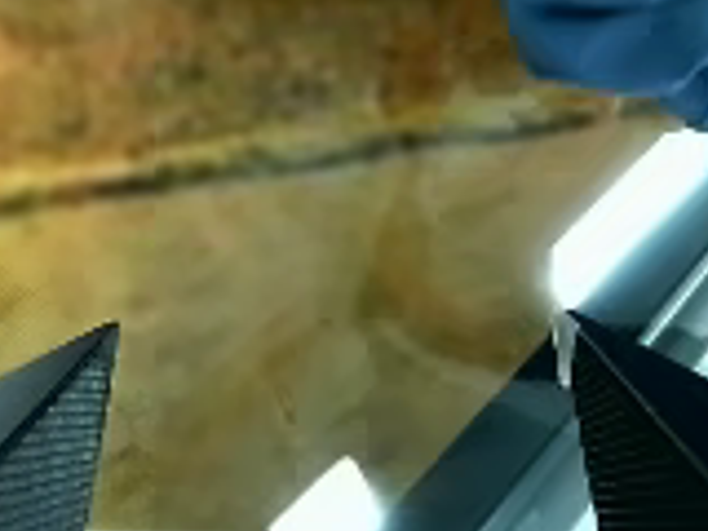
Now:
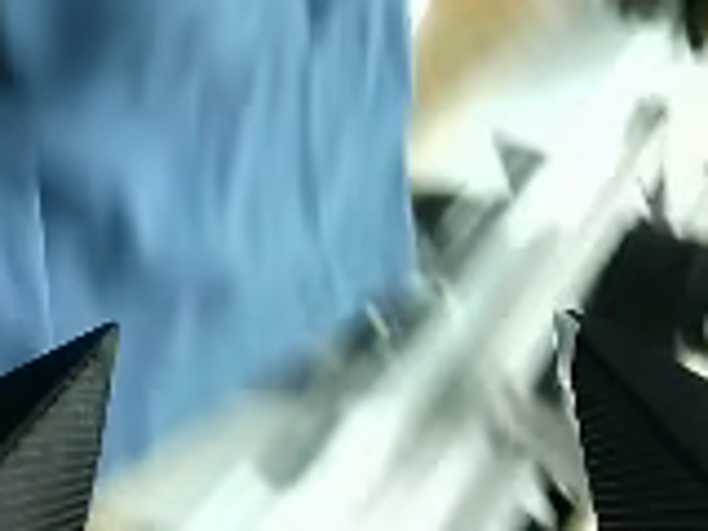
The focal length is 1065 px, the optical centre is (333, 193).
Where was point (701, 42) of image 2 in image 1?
out of view
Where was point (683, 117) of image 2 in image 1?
out of view
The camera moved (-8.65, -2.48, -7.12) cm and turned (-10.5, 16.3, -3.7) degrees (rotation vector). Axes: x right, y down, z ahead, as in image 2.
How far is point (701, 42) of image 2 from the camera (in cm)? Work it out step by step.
Match in image 1: out of view, so can't triangulate
Depth ≈ 88.8 cm
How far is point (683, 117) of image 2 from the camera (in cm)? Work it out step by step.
Match in image 1: out of view, so can't triangulate
Depth ≈ 91.0 cm
